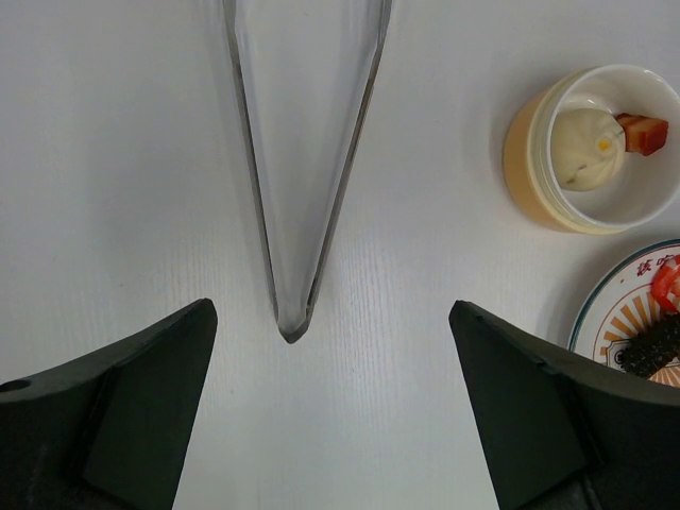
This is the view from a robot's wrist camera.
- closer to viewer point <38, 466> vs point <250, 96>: point <38, 466>
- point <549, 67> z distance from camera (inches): 13
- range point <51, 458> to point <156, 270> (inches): 10
